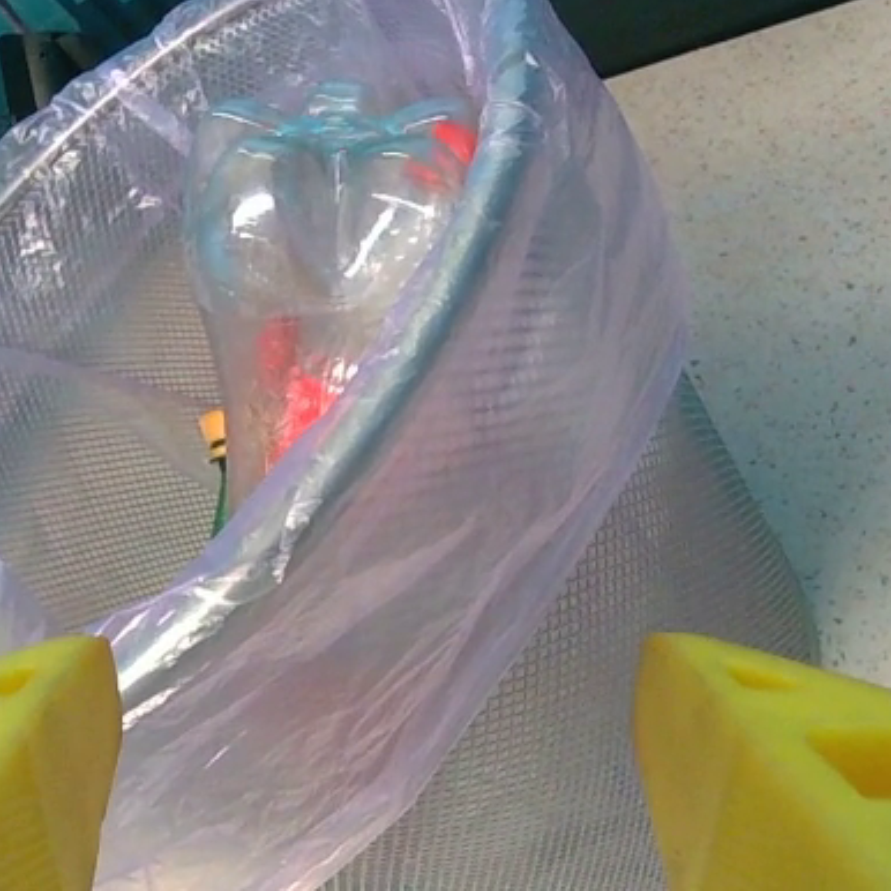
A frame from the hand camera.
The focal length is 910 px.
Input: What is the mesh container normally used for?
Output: Holding rubbish
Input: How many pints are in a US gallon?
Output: There are 8 pints in a US gallon.
Input: Along the approach direction, how far is the bin at (545, 545) past the fingertips?
Output: 2.6 in
Input: Tell me the sideways distance I'd have to cover to line up with the bin at (545, 545).
Output: 1.3 in to the right
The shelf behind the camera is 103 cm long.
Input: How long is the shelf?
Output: 103 cm
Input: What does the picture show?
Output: A mesh bin lined with a translucent purplish plastic bag holds an upturned clear plastic bottle and a small orange-and-green item, with two yellow gripper fingers in the foreground.
